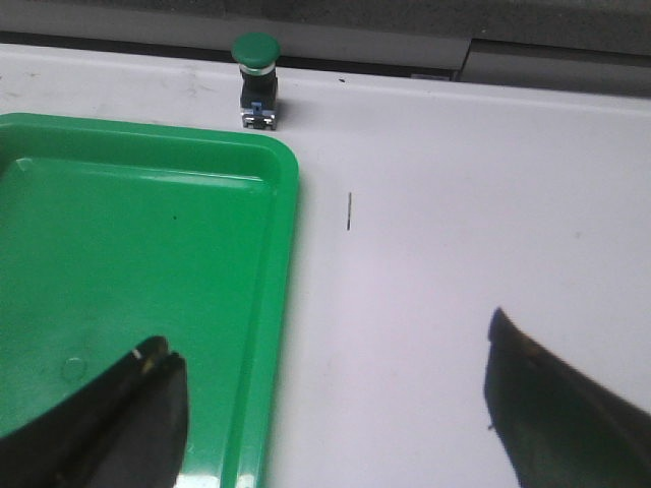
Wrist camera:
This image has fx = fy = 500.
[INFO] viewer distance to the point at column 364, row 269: 380 mm
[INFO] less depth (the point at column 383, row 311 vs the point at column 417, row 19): the point at column 383, row 311
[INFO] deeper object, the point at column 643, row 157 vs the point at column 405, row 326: the point at column 643, row 157
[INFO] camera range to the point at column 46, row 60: 483 mm
